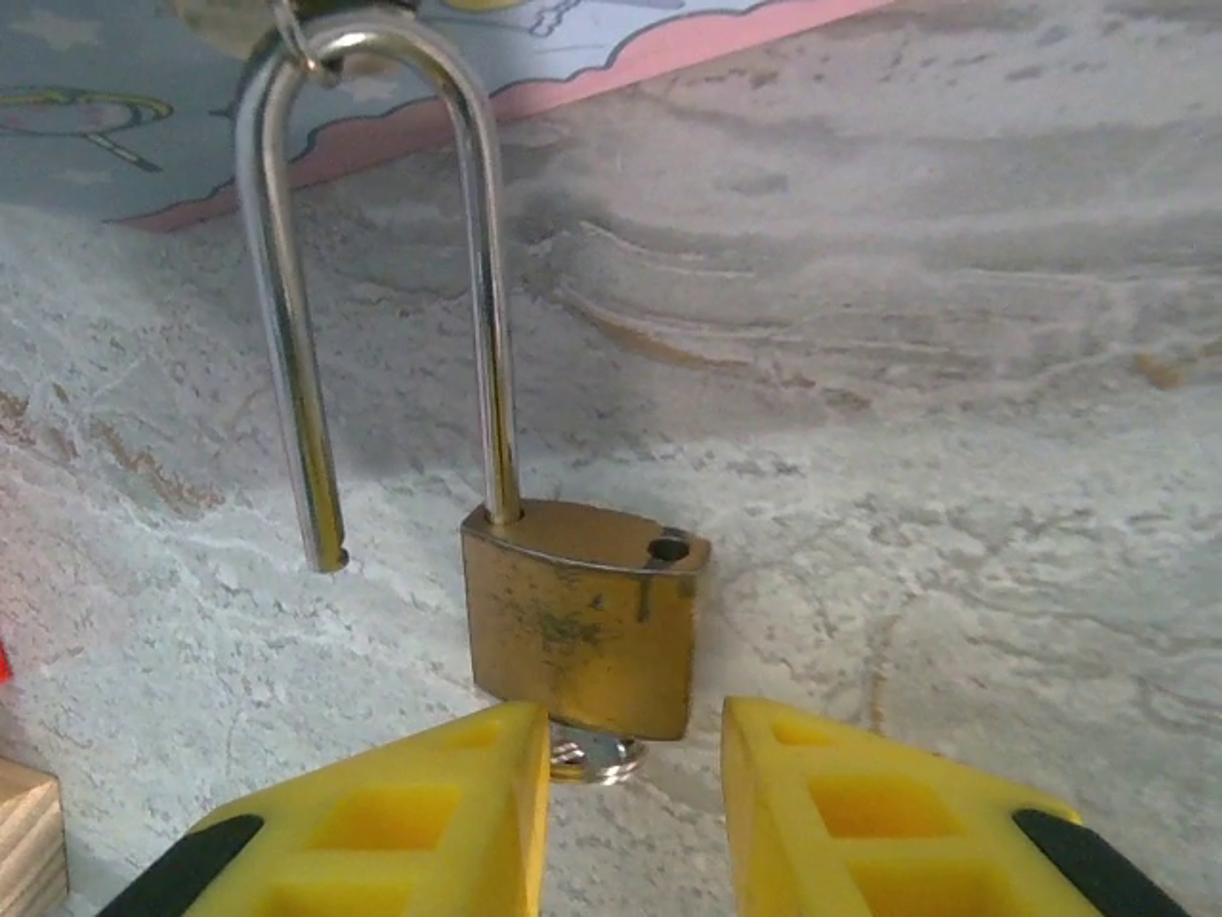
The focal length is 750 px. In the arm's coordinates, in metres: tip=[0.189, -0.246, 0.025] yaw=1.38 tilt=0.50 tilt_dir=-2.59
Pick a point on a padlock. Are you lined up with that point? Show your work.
Padlock: at (585, 621)
Where the gripper would land: (630, 741)
Error right in the picture ≈ -0.003 m
Error up in the picture ≈ 0.017 m
Picture right, in the arm's axes = (cos(yaw), sin(yaw)) = (cos(1.38), sin(1.38)) = (0.190, 0.982)
Picture up, in the arm's axes = (-sin(yaw), cos(yaw)) = (-0.982, 0.190)
Move = error right · picture right + error up · picture up = -0.003 · (0.190, 0.982) + 0.017 · (-0.982, 0.190) = (-0.017, 0.000) m
New position = tip + move = (0.189, -0.246) + (-0.017, 0.000) = (0.172, -0.246) m
Distance to move = √((-0.017)² + 0.000²) = 0.017 m
Lined up (within 0.02 m)? 0.017 < 0.02, so yes
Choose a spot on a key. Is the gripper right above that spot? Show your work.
Key: at (594, 759)
Where the gripper would land: (630, 741)
Error right in the picture ≈ -0.008 m
Error up in the picture ≈ -0.007 m
Picture right, in the arm's axes = (cos(yaw), sin(yaw)) = (cos(1.38), sin(1.38)) = (0.190, 0.982)
Picture up, in the arm's axes = (-sin(yaw), cos(yaw)) = (-0.982, 0.190)
Move = error right · picture right + error up · picture up = -0.008 · (0.190, 0.982) + (-0.007) · (-0.982, 0.190) = (0.005, -0.009) m
New position = tip + move = (0.189, -0.246) + (0.005, -0.009) = (0.194, -0.255) m
Distance to move = √(0.005² + (-0.009)²) = 0.010 m
Lined up (within 0.02 m)? 0.010 < 0.02, so yes
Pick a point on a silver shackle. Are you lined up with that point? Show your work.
Silver shackle: at (287, 287)
Where the gripper would land: (630, 741)
Error right in the picture ≈ -0.021 m
Error up in the picture ≈ 0.052 m
Picture right, in the arm's axes = (cos(yaw), sin(yaw)) = (cos(1.38), sin(1.38)) = (0.190, 0.982)
Picture up, in the arm's axes = (-sin(yaw), cos(yaw)) = (-0.982, 0.190)
Move = error right · picture right + error up · picture up = -0.021 · (0.190, 0.982) + 0.052 · (-0.982, 0.190) = (-0.055, -0.011) m
New position = tip + move = (0.189, -0.246) + (-0.055, -0.011) = (0.134, -0.257) m
Distance to move = √((-0.055)² + (-0.011)²) = 0.056 m
Lined up (within 0.02 m)? 0.056 ≥ 0.02, so no
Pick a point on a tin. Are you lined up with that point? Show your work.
Tin: at (573, 67)
Where the gripper would land: (630, 741)
Error right in the picture ≈ -0.007 m
Error up in the picture ≈ 0.081 m
Picture right, in the arm's axes = (cos(yaw), sin(yaw)) = (cos(1.38), sin(1.38)) = (0.190, 0.982)
Picture up, in the arm's axes = (-sin(yaw), cos(yaw)) = (-0.982, 0.190)
Move = error right · picture right + error up · picture up = -0.007 · (0.190, 0.982) + 0.081 · (-0.982, 0.190) = (-0.081, 0.009) m
New position = tip + move = (0.189, -0.246) + (-0.081, 0.009) = (0.108, -0.237) m
Distance to move = √((-0.081)² + 0.009²) = 0.081 m
Lined up (within 0.02 m)? 0.081 ≥ 0.02, so no
